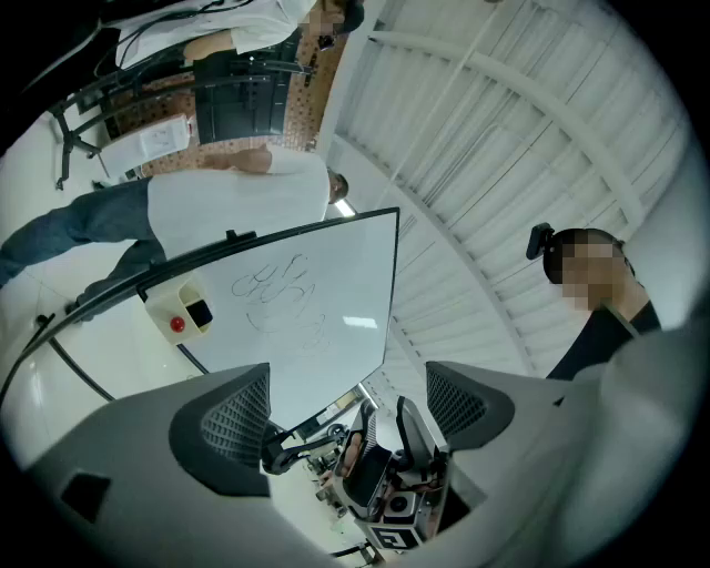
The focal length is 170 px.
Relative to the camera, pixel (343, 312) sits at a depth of 0.70 meters.
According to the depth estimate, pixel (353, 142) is 1.99 meters from the camera.
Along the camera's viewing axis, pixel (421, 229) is 1.88 meters out.
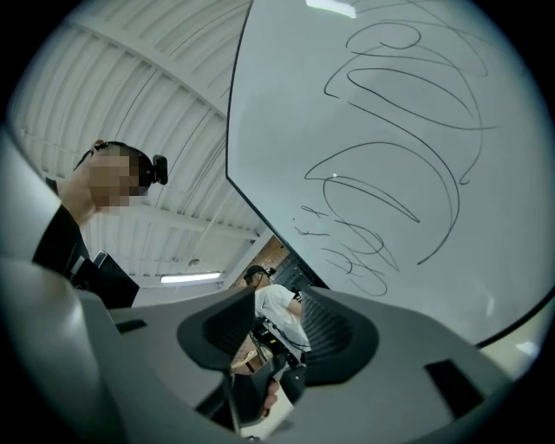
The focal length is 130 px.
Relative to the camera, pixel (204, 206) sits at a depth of 1.91 meters.
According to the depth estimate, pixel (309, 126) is 0.19 meters from the camera.
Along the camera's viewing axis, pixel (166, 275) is 1.65 meters out.
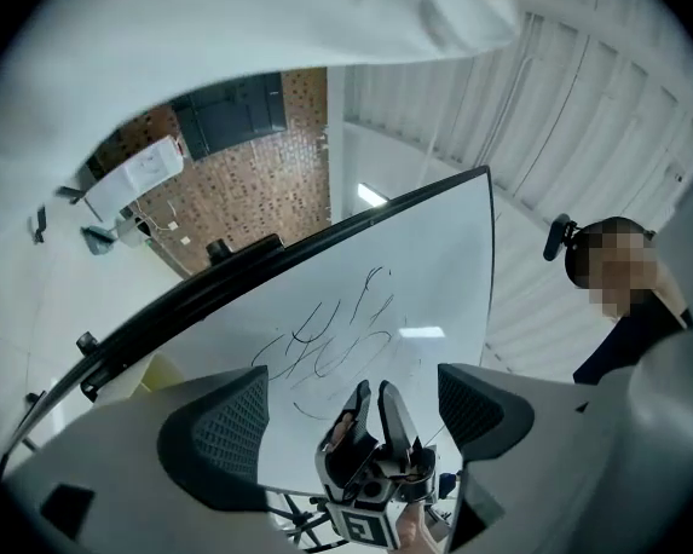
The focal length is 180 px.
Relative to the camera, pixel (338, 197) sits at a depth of 2.85 meters.
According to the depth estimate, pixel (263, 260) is 0.17 meters from the camera.
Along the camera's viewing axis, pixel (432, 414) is 0.57 meters out.
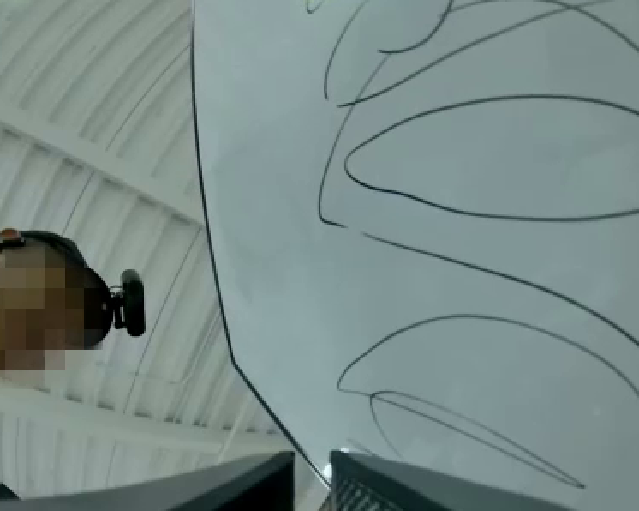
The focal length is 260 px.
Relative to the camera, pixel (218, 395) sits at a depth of 1.77 meters.
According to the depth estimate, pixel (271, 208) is 0.28 meters from the camera.
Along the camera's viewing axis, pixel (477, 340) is 0.11 meters out.
